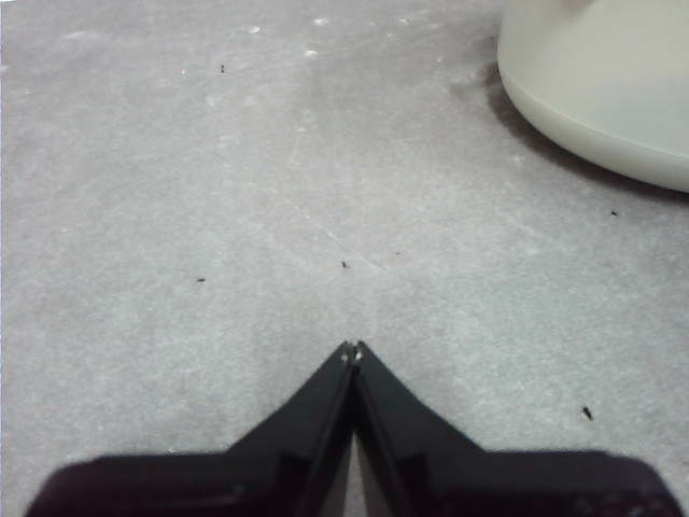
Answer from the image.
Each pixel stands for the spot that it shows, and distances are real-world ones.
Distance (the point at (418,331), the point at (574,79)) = 15.3 cm
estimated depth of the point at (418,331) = 21.7 cm
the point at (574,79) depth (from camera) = 25.0 cm
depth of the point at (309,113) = 35.6 cm
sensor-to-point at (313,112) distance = 35.6 cm
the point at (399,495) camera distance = 7.0 cm
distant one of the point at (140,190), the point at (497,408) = The point at (140,190)
